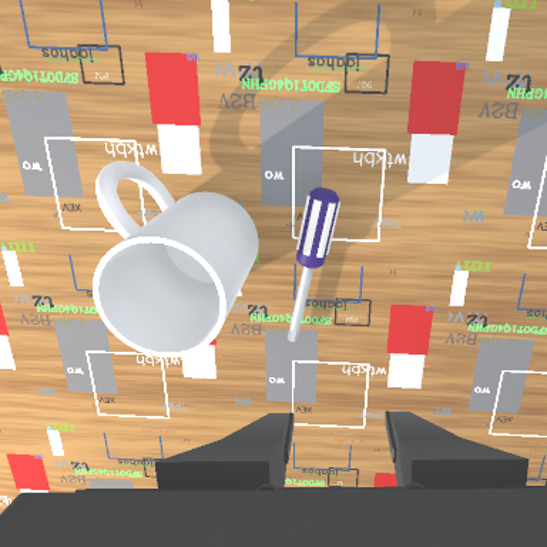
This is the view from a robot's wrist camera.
Seen from the wrist camera, the mug sits off the gripper axis vertically, at 0.3 in up.
The distance from the fingertips to the screwdriver is 6.2 in.
Straight-line range from the fingertips to the spot at (x=54, y=44): 11.1 in.
Before approaching the spot at (x=252, y=164), the arm must first move 2.2 in to the left and 3.2 in up.
